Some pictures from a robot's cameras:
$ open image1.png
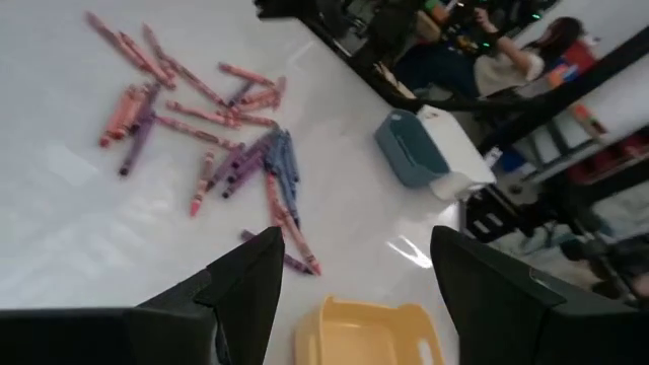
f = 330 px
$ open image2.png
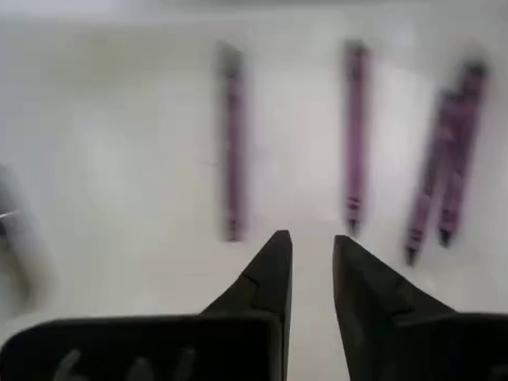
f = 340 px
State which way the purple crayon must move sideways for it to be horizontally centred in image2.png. left
